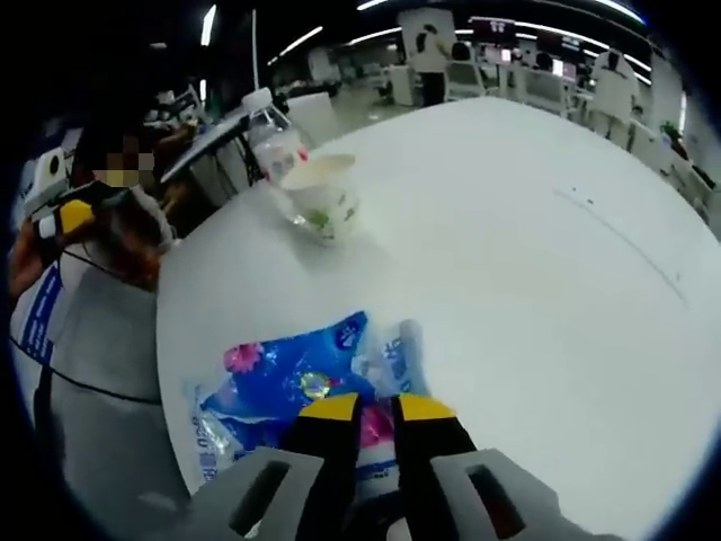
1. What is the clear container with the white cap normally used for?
It is normally used for holding a drink or another liquid.
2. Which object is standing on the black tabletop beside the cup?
A bottle, but the tabletop is white
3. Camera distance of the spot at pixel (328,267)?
Roughly 24 cm
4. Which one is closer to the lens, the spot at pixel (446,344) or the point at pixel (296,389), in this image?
The point at pixel (296,389)
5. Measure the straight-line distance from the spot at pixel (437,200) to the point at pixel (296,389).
Roughly 25 cm
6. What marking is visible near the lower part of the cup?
A green leaf-like print
